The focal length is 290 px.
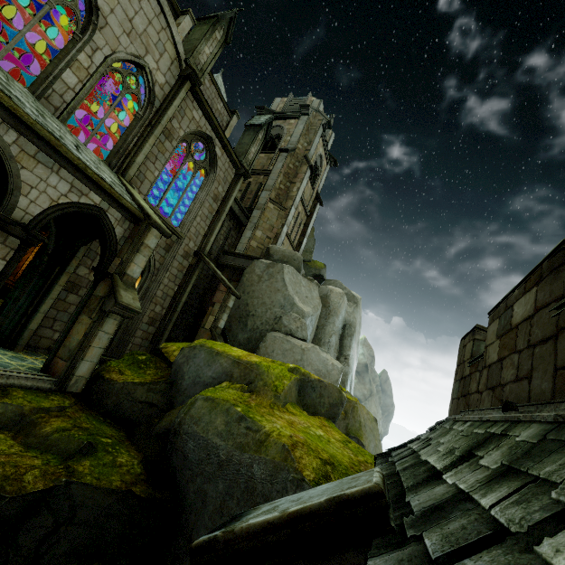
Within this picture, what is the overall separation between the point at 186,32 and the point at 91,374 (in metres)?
18.1

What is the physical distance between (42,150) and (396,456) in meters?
10.3

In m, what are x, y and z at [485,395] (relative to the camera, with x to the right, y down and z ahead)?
(3.24, 1.80, 4.63)

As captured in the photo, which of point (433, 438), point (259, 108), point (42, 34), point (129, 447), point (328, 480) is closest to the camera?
point (328, 480)

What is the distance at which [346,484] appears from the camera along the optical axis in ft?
7.56

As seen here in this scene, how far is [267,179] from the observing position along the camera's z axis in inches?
839

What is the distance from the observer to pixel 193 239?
16.3 metres

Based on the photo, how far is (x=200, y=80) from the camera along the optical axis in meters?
13.3

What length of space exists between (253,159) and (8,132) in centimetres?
1459

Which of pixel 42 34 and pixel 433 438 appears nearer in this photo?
pixel 433 438

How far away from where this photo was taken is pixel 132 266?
9192 mm

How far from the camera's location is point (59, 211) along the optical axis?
7.50m

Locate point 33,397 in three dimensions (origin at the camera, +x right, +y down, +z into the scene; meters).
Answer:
(-5.99, 2.76, 6.92)

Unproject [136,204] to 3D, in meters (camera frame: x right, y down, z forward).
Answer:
(-4.99, -2.67, 9.88)

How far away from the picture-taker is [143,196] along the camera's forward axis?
1285cm

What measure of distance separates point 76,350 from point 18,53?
21362 millimetres

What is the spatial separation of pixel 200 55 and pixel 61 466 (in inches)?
651

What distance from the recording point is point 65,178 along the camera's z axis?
756 centimetres

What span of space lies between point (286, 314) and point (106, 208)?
31.5 feet

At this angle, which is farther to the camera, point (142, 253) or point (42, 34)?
point (42, 34)

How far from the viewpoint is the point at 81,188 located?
7.96 metres

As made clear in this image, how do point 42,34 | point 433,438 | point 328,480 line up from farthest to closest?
1. point 42,34
2. point 433,438
3. point 328,480

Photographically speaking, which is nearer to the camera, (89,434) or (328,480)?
(328,480)
